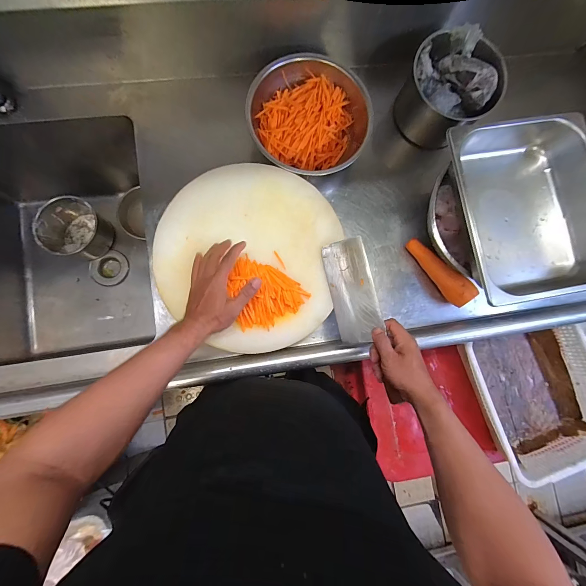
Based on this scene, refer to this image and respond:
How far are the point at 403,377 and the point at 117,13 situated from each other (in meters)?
0.794

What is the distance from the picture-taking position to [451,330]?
638 millimetres

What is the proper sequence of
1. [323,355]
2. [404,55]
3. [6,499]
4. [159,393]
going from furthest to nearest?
[404,55] > [323,355] > [159,393] > [6,499]

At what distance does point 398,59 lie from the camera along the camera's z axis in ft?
2.316

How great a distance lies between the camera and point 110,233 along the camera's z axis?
92.0 centimetres

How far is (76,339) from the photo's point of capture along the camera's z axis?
897 mm

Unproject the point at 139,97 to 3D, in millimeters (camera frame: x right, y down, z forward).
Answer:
(-330, -421, 629)

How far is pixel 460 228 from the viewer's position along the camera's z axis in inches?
22.49

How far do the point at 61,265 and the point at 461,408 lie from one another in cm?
130.6

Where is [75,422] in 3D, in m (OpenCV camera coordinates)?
(-0.238, 0.142, 0.320)

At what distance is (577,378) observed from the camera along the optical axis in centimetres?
85.3

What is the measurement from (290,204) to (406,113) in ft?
1.189

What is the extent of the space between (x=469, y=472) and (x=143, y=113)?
0.873m

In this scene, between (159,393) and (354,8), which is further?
(354,8)

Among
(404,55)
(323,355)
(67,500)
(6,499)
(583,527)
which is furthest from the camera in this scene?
(583,527)

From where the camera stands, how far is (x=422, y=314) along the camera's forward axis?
25.38 inches

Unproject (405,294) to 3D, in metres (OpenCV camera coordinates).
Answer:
(0.249, 0.003, 0.645)

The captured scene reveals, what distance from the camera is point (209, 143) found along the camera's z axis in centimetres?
69.2

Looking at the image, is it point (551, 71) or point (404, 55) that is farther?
point (551, 71)

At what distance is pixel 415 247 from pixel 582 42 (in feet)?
2.166

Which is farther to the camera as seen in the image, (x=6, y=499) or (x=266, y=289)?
(x=266, y=289)

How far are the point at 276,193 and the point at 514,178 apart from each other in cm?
47.5

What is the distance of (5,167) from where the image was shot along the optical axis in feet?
2.580
